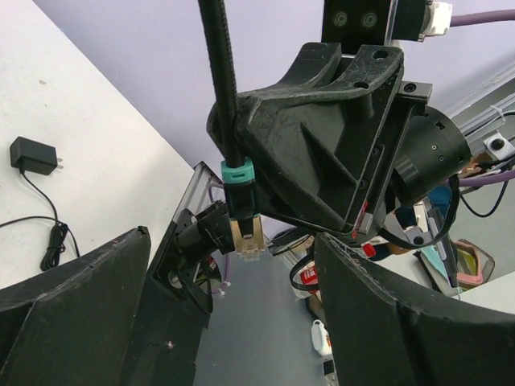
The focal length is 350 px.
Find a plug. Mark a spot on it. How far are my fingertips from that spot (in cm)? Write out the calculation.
Where the fingertips would meet: pixel (229, 237), depth ≈ 14.9 cm
Plug: pixel (34, 158), depth ≈ 44.6 cm
Forward = object depth − fingertip depth = 44.6 − 14.9 = 29.7 cm
Right of the fingertips ≈ -26.3 cm
Down from the fingertips ≈ -6.7 cm
Straight-line distance = √(forward² + right² + down²) = √(29.7² + (-26.3)² + (-6.7)²) = 40.2 cm
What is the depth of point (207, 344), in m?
0.548
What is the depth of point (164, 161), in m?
0.749
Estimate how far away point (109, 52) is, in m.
0.760
